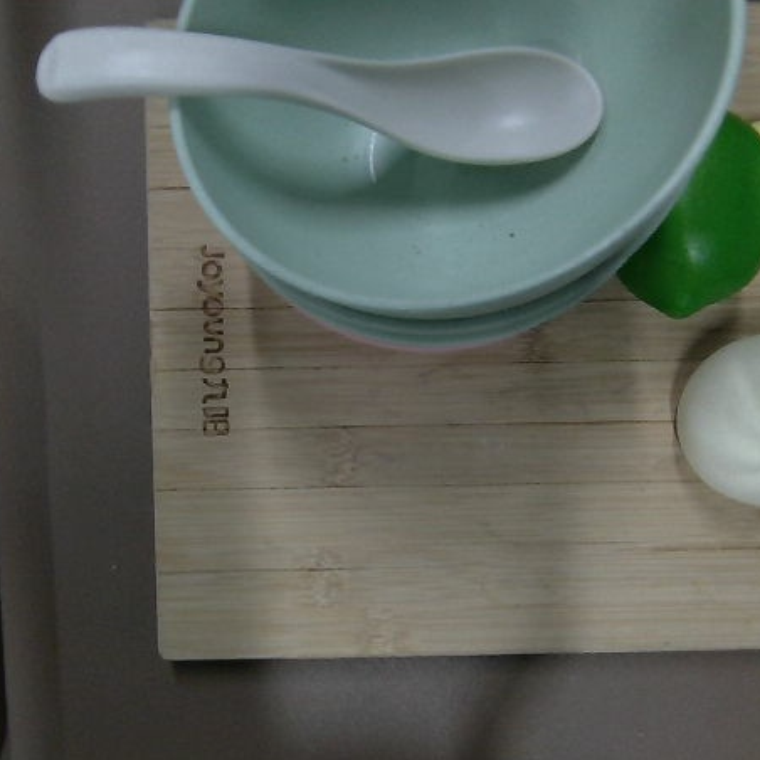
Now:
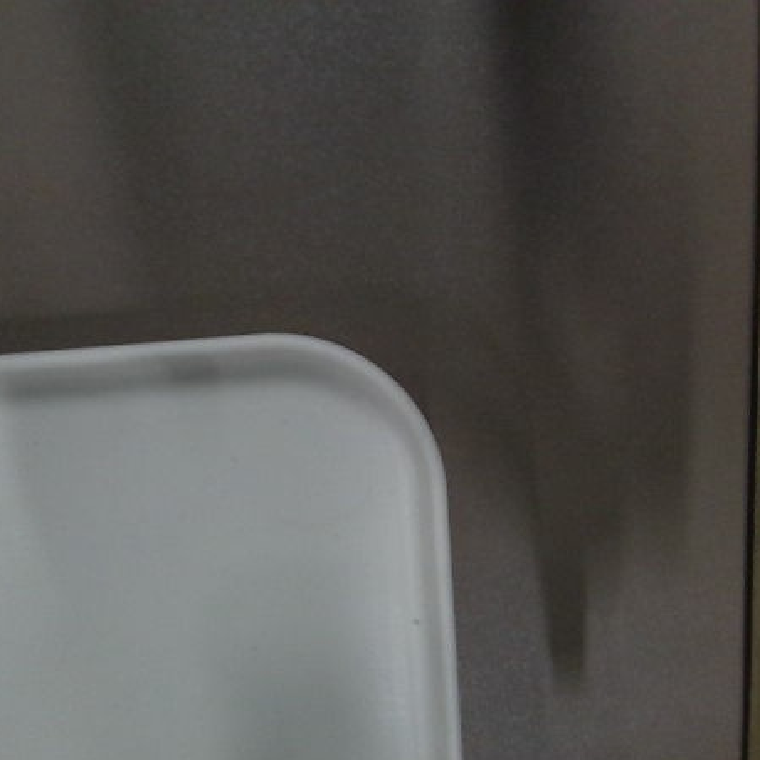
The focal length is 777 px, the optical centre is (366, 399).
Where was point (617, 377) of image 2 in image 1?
[85, 296]
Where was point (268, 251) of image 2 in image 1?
out of view
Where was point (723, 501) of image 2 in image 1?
[146, 368]
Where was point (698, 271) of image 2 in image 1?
[127, 239]
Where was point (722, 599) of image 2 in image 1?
[148, 426]
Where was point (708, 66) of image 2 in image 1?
[129, 131]
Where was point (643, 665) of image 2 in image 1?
[104, 465]
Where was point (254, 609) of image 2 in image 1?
out of view
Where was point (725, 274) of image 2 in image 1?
[141, 241]
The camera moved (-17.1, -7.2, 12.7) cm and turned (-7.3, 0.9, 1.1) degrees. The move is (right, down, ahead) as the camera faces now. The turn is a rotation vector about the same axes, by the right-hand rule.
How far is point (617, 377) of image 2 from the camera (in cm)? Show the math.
Same point in image 1: (85, 296)
Lens distortion: small
Without the rotation = (85, 296) rotated by (7.3, -0.9, -1.1) degrees = (61, 198)
Shift in x = 61 - 617 = -556 px
Pixels from centre = 61 - 366 = -305 px
Depth = (focal length × move right - pixels from centre × move ahead) / shift = (777 × (-17.1) - (-305) × 12.7) / (-556) = (-13286.7 - (-3873.5)) / (-556) = -9413.2 / (-556) = 16.9 cm
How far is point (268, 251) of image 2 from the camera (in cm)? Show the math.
Same point in image 1: out of view, so can't triangulate
Depth ≈ 16.7 cm
